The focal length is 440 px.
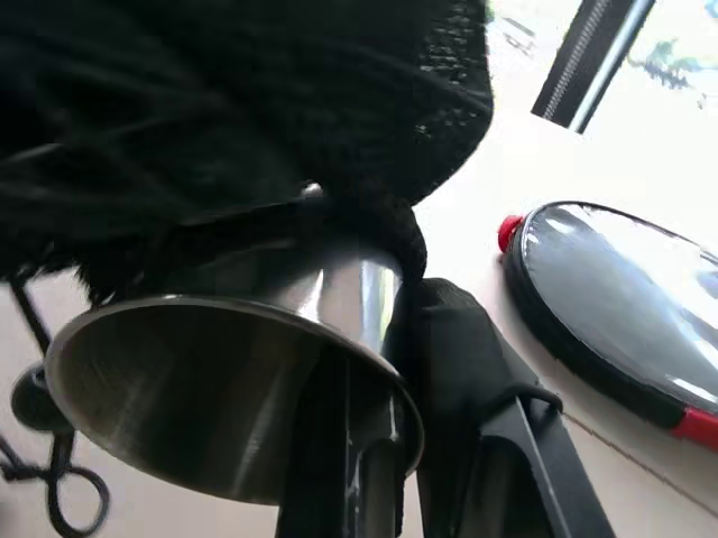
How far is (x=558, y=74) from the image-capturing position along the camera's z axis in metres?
0.77

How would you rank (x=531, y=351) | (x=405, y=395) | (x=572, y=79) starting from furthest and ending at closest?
(x=572, y=79)
(x=531, y=351)
(x=405, y=395)

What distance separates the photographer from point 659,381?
8.84 inches

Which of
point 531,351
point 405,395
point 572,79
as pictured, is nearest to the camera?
point 405,395

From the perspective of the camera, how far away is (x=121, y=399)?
79mm

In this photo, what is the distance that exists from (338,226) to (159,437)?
0.05 meters

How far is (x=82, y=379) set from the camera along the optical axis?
71mm

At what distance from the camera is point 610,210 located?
1.238 feet

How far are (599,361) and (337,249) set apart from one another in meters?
0.21

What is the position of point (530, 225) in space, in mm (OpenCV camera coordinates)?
(126, -30, 313)

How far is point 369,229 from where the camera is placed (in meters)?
0.08

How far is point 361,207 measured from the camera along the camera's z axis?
0.07m

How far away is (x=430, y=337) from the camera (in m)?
0.07

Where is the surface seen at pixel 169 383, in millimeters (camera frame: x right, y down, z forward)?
(-36, 23, 86)

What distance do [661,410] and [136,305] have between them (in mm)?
249

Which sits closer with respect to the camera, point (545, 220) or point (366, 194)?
point (366, 194)

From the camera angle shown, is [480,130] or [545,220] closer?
[480,130]

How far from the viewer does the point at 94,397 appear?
0.242 feet

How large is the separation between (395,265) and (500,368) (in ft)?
0.08

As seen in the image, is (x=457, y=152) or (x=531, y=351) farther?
(x=531, y=351)

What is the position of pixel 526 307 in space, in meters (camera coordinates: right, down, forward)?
(0.103, 0.023, 0.262)

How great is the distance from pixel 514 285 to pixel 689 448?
11.8 cm

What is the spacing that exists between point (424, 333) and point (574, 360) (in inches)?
8.11
